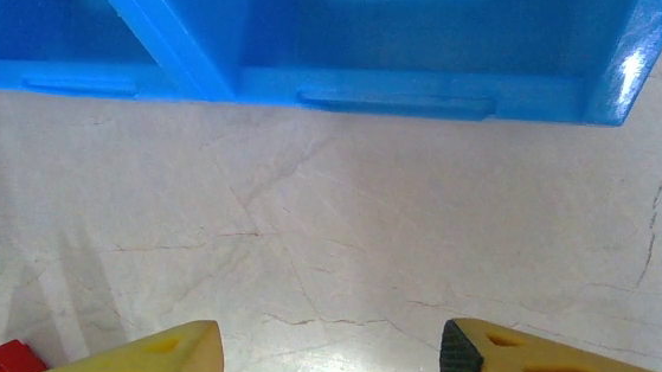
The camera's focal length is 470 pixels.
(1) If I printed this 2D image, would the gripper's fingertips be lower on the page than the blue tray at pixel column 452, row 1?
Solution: yes
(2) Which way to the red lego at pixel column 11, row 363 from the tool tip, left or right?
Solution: left
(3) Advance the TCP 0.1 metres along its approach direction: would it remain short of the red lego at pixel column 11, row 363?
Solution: yes
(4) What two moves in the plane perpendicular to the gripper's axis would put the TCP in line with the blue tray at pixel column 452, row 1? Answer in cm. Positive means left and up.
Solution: (-5.6, 4.8)
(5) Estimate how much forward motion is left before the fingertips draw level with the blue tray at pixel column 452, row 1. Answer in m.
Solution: 0.157
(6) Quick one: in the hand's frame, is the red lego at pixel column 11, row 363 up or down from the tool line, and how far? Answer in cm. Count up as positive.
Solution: -17.6
